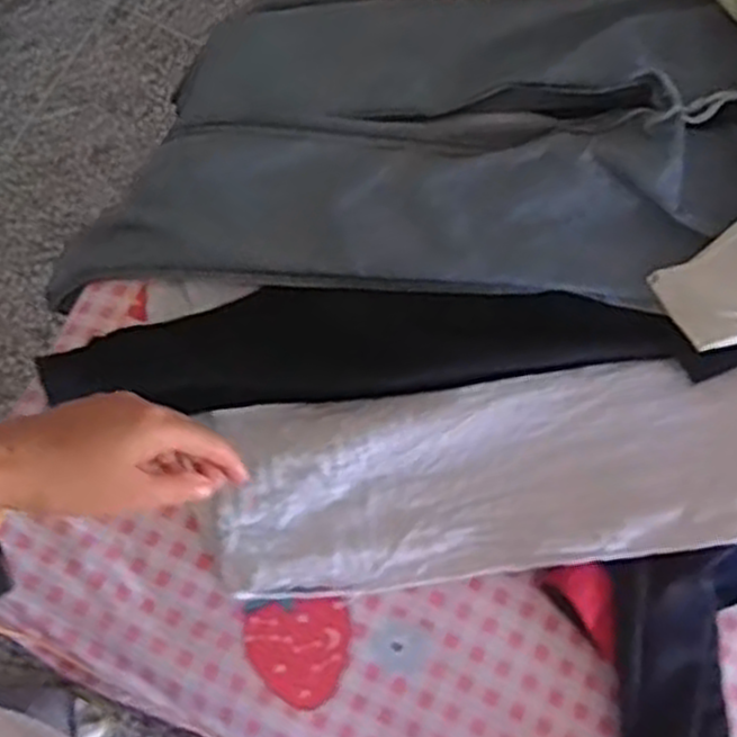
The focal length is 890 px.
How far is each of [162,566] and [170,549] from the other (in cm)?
1.8

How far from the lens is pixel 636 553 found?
0.86 m

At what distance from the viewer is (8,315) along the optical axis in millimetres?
1459

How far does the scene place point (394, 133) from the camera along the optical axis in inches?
38.33

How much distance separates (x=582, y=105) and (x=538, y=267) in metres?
0.18

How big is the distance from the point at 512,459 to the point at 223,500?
29.3cm

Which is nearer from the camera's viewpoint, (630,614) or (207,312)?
(630,614)

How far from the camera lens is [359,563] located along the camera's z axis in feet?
2.87

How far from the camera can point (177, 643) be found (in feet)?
2.82

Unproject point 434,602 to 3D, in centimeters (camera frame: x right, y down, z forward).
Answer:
(6.5, 23.0, 87.8)

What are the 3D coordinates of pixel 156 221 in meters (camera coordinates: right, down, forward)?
(-0.235, -0.164, 0.981)

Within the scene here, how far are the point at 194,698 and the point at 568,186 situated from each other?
632mm

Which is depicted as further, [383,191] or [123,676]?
[383,191]

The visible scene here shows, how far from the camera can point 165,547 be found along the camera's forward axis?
34.98 inches

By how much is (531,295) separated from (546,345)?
5.4cm

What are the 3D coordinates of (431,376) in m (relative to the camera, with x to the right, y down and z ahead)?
(0.064, 0.008, 0.904)

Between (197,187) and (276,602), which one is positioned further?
(197,187)

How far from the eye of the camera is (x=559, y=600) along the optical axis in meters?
0.88

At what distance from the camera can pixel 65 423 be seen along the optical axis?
46.4 cm

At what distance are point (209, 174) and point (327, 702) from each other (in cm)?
56.1

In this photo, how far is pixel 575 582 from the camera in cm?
85.2
